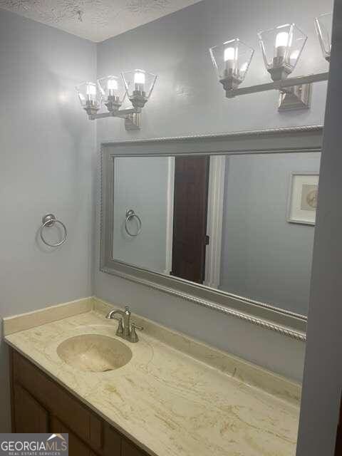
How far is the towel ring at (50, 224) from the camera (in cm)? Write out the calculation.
Edge pixels: (52, 214), (52, 248)
True size ≈ 18.3 cm
Size in the image = 248 - 214 = 34 px
Focal length ≈ 340 px
Distance = focal length * true size / size in the image = 340 * 18.3 / 34 = 183.0 cm
